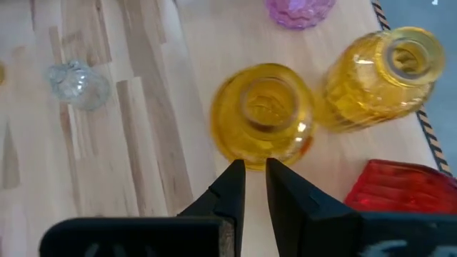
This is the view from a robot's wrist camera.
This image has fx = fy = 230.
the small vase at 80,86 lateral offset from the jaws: 0.242 metres left
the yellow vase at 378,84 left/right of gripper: Right
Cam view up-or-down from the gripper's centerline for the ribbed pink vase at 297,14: Up
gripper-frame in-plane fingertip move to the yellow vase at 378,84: 0.080 metres right and 0.031 metres up
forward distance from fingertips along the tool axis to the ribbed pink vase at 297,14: 0.141 metres
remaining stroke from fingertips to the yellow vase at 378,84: 0.049 metres
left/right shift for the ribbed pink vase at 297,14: 0.048 metres right
